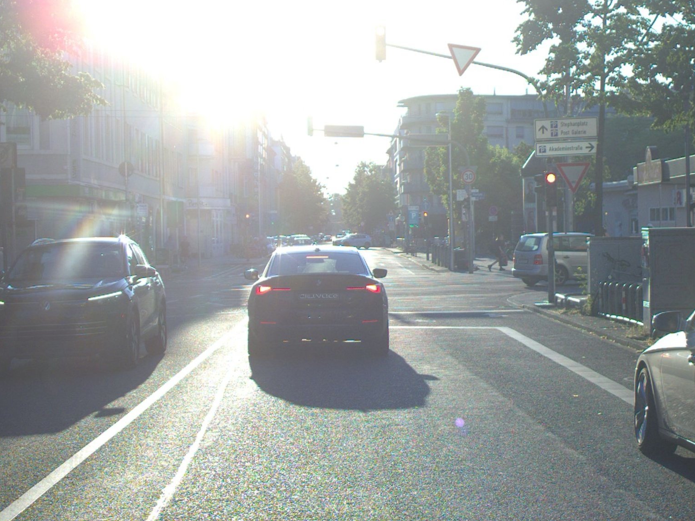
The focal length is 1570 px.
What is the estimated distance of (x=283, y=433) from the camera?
1217 cm

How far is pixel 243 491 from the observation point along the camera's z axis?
940 cm

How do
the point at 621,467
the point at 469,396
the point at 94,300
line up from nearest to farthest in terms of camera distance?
the point at 621,467
the point at 469,396
the point at 94,300

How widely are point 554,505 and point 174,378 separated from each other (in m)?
8.96

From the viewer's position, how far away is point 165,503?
29.4ft

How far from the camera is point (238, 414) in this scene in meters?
13.6

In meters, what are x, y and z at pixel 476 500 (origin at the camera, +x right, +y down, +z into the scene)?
(0.76, 1.40, 9.21)

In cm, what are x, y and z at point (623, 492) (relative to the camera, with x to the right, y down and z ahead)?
(172, 144, 975)

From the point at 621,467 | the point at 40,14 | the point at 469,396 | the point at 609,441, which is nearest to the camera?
the point at 621,467

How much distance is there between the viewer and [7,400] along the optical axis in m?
15.9

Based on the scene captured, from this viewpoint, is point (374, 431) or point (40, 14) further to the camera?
point (40, 14)

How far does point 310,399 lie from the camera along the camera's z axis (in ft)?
48.6

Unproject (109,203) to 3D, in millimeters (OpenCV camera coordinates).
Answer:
(-9634, -2313, 63765)

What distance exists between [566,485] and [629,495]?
0.43m

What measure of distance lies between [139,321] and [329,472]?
9.27 meters

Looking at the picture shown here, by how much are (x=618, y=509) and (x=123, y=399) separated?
24.6 ft

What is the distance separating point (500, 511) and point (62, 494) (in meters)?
2.60

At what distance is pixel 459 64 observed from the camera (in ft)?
120

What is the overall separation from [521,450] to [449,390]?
4.63 m

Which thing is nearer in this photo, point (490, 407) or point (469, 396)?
point (490, 407)

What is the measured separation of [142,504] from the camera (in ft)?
29.2

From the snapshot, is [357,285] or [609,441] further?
[357,285]

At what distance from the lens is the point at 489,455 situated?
1115 centimetres
